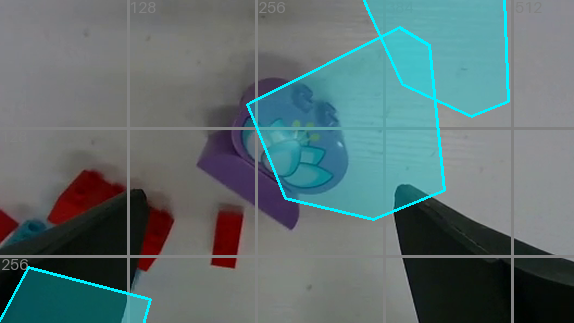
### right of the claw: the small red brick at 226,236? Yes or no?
No

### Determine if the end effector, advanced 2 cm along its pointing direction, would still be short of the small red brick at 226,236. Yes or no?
Yes

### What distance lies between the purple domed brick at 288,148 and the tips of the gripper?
7 cm

